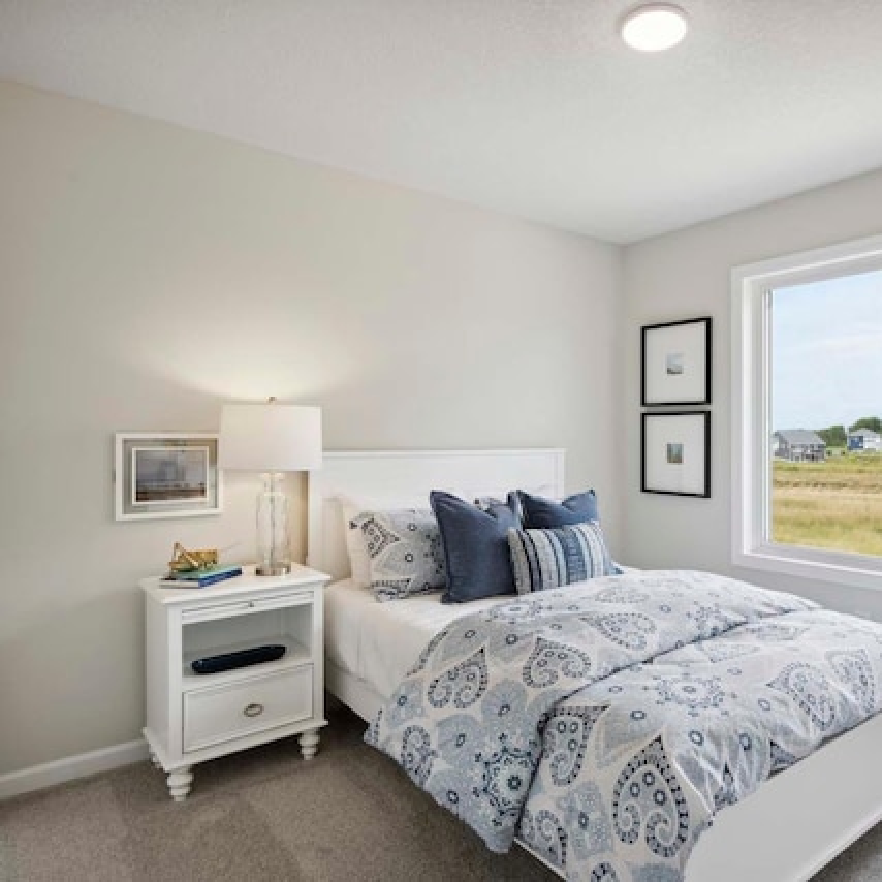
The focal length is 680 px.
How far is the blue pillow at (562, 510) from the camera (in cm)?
313.9
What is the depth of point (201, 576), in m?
2.594
